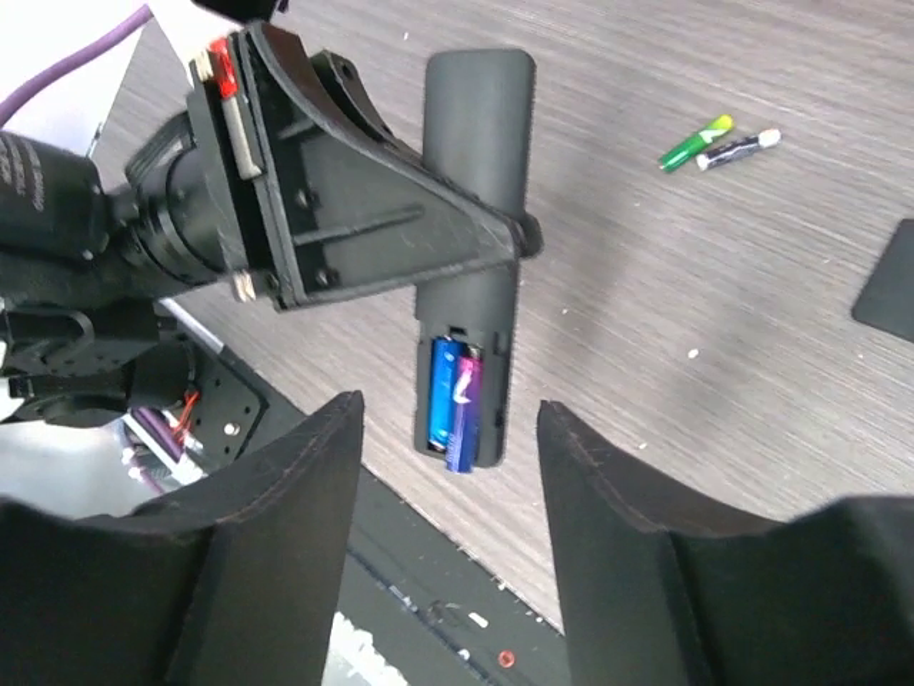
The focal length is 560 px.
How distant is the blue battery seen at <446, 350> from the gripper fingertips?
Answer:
60 mm
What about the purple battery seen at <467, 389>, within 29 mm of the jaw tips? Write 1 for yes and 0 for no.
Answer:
0
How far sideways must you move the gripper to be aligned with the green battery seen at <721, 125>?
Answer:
right 149 mm
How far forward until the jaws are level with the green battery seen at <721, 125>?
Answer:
212 mm
